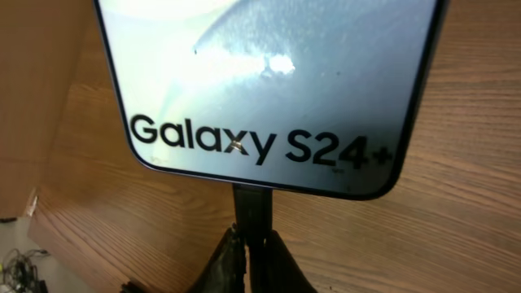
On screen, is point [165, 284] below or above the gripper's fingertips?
Point [165, 284] appears below the gripper's fingertips in the frame.
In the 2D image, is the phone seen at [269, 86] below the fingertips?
No.
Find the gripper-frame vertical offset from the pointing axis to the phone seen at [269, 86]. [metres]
A correction of 0.058 meters up.
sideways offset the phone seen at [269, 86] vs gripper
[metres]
My estimate is 0.003 meters right.
